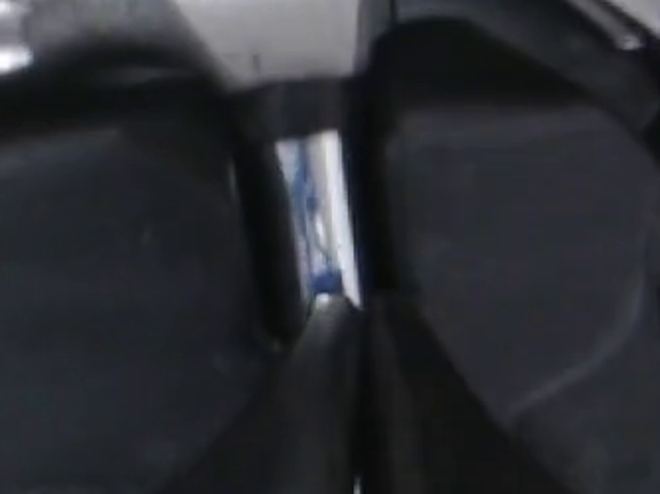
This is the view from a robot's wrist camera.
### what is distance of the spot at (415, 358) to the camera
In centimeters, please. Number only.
10.0

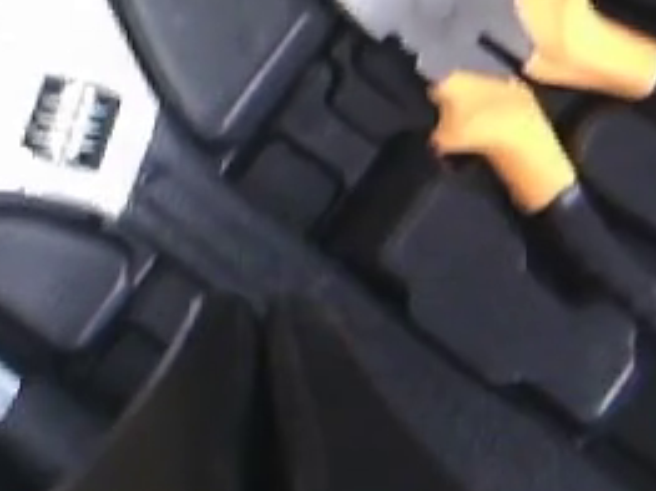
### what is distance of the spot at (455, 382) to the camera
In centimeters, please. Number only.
24.0

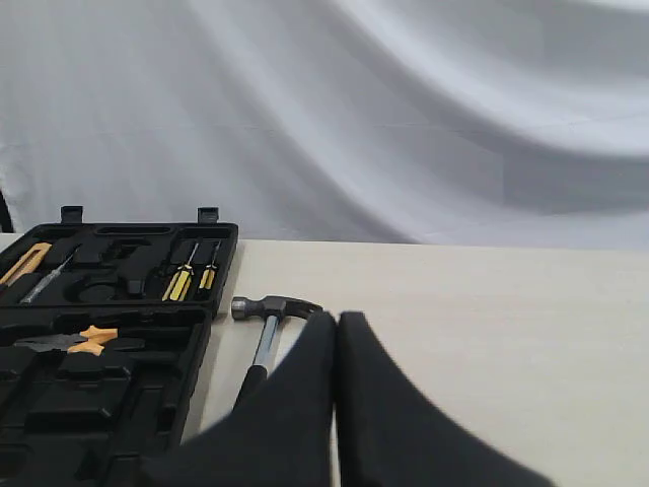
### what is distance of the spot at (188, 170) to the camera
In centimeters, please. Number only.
108.8

